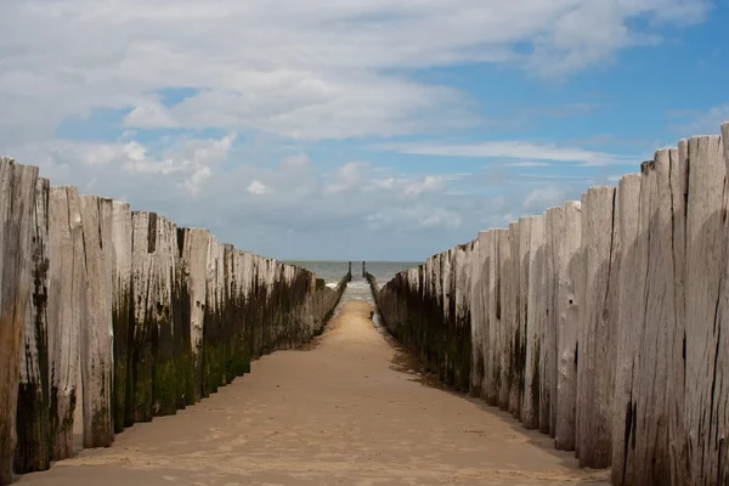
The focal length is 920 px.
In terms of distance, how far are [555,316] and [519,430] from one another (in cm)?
118

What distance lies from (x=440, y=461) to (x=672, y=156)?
8.15 feet

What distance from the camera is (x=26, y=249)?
184 inches

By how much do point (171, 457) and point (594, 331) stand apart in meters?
2.65

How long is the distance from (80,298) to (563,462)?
313 cm

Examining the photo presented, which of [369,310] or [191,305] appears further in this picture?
[369,310]

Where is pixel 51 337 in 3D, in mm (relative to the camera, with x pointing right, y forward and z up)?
(-1729, 5102, -520)

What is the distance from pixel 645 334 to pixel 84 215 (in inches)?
131

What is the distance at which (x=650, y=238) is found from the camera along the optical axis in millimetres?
4441

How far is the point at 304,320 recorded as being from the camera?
20.9 m

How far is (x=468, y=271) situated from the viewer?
33.3 ft

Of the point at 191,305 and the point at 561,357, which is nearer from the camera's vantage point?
the point at 561,357

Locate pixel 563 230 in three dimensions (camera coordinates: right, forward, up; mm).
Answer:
(1343, 6242, 86)

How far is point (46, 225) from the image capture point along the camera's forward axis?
5.00m

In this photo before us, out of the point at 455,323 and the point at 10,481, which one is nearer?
the point at 10,481

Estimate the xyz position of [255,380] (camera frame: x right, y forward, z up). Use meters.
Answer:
(-1.29, 10.98, -1.64)

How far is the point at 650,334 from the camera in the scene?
173 inches

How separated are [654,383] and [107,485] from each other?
8.80 feet

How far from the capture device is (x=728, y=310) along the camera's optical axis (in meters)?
3.71

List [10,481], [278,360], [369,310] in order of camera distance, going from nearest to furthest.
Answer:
1. [10,481]
2. [278,360]
3. [369,310]

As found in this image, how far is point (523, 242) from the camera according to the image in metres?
7.56

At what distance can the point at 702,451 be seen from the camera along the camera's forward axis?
3883mm

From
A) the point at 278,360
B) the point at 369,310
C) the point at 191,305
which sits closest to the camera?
the point at 191,305
